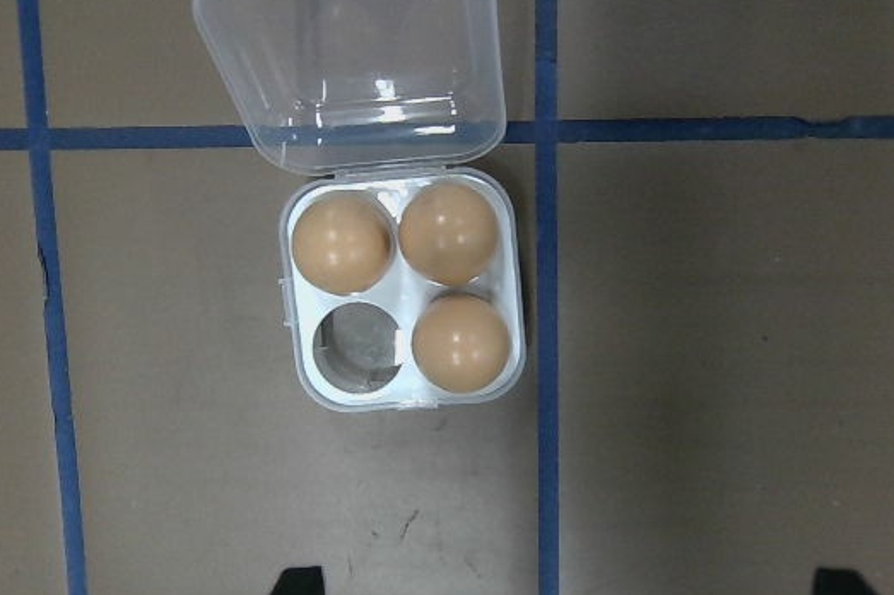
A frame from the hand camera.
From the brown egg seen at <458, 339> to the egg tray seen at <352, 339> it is seven centimetres.
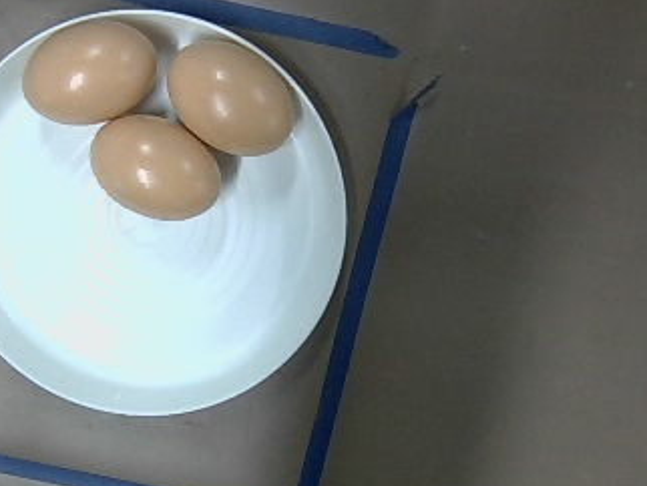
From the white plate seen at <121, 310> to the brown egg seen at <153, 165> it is eight centimetres.
